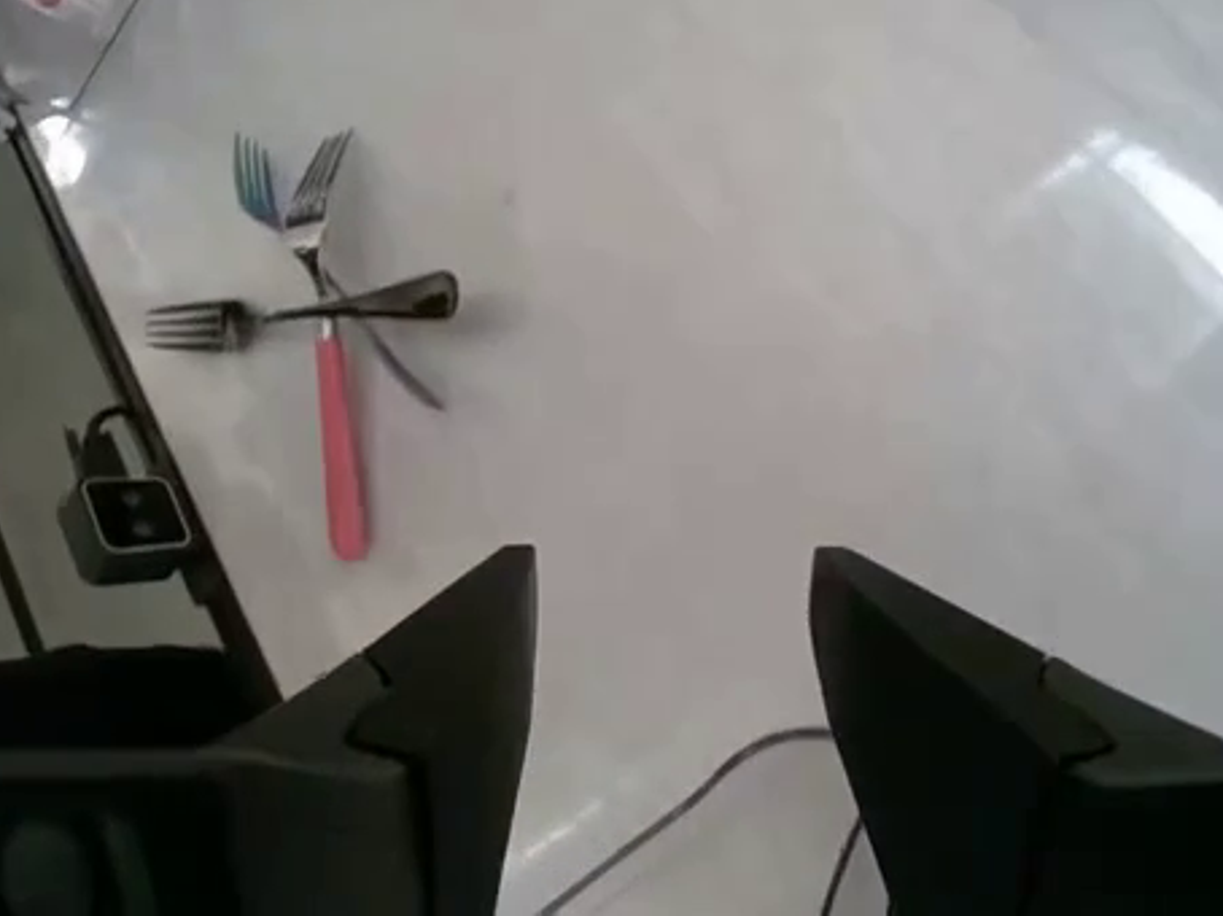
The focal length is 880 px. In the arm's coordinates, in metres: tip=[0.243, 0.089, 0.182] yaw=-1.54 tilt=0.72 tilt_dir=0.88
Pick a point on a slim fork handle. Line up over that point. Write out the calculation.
Slim fork handle: pixel (348, 521)
Spot straight below the gripper: (961, 550)
Gap right in the image ≈ -0.249 m
Gap up in the image ≈ 0.006 m
Image right, in the arm's axes = (cos(yaw), sin(yaw)) = (cos(-1.54), sin(-1.54)) = (0.031, -1.000)
Image up, in the arm's axes = (-sin(yaw), cos(yaw)) = (1.000, 0.031)
Move = gap right × image right + gap up × image up = -0.249 × (0.031, -1.000) + 0.006 × (1.000, 0.031) = (-0.002, 0.249) m
New position = tip + move = (0.243, 0.089) + (-0.002, 0.249) = (0.241, 0.338) m
Length of the move = √((-0.002)² + 0.249²) = 0.249 m
Lined up to begin with (within 0.02 m)? 0.249 ≥ 0.02, so no
